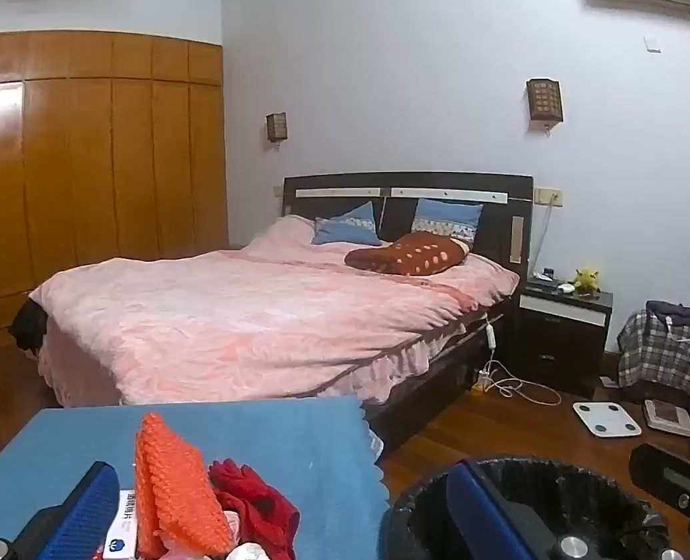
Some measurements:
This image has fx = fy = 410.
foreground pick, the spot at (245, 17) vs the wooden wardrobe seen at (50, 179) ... wooden wardrobe seen at (50, 179)
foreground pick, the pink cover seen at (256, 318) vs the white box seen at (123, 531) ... white box
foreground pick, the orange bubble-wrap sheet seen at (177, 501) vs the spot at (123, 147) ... orange bubble-wrap sheet seen at (177, 501)
